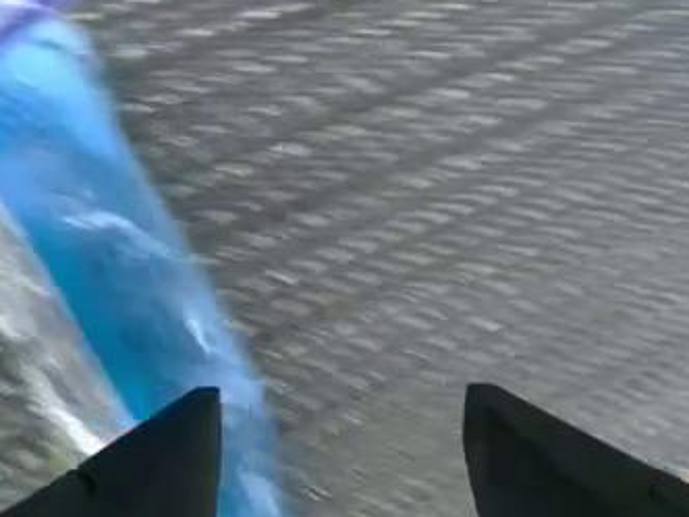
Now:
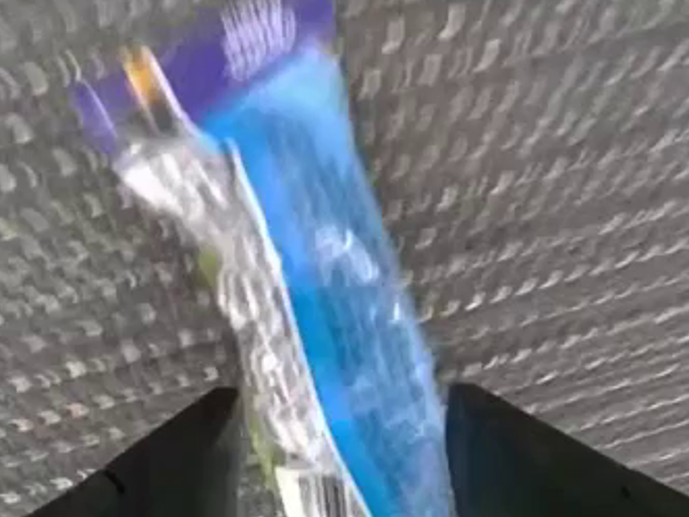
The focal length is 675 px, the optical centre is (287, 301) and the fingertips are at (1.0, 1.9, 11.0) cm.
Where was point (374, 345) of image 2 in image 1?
[171, 334]
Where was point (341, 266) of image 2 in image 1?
[121, 256]
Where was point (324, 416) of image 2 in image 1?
[125, 415]
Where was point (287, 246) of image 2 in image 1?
[50, 241]
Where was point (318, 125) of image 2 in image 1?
[67, 99]
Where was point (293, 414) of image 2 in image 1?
[91, 417]
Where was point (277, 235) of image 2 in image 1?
[36, 232]
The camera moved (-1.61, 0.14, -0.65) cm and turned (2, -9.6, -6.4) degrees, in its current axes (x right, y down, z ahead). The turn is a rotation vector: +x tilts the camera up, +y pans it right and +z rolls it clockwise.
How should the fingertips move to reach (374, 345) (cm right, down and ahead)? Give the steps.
Same point in image 1: (171, 334)
Lens distortion: small
Without the rotation = (171, 334) rotated by (-2, 9.6, 6.4) degrees = (281, 350)
Parallax in x = 281 - 374 = -93 px
Pixels from centre = 281 - 287 = -6 px
Depth = (focal length × move right - pixels from centre × move ahead) / parallax = (675 × (-1.61) - (-6) × (-0.65)) / (-93) = (-1086.75 - 3.9) / (-93) = -1090.65 / (-93) = 11.7 cm
Right of the camera = (x - centre x) × depth / focal length = (374 - 287) × 11.7 / 675 = 1.5 cm
Down from the camera = (y - centre y) × depth / focal length = (345 - 301) × 11.7 / 675 = 0.8 cm
Offset = (right, down, depth) - fingertips = (1.5, 0.8, 11.7) - (1.0, 1.9, 11.0) = (0.5, -1.1, 0.7) cm
Between the fingers? maybe
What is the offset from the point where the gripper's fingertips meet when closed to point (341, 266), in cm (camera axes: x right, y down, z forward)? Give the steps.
Same point in image 1: (121, 256)
Lens distortion: small
Without the rotation = (121, 256) rotated by (-2, 9.6, 6.4) degrees = (242, 269)
Parallax in x = 242 - 341 = -99 px
Pixels from centre = 242 - 287 = -45 px
Depth = (focal length × move right - pixels from centre × move ahead) / parallax = (675 × (-1.61) - (-45) × (-0.65)) / (-99) = (-1086.75 - 29.25) / (-99) = -1116 / (-99) = 11.3 cm
Right of the camera = (x - centre x) × depth / focal length = (341 - 287) × 11.3 / 675 = 0.9 cm
Down from the camera = (y - centre y) × depth / focal length = (266 - 301) × 11.3 / 675 = -0.6 cm
Offset = (right, down, depth) - fingertips = (0.9, -0.6, 11.3) - (1.0, 1.9, 11.0) = (-0.1, -2.5, 0.3) cm
Between the fingers? no
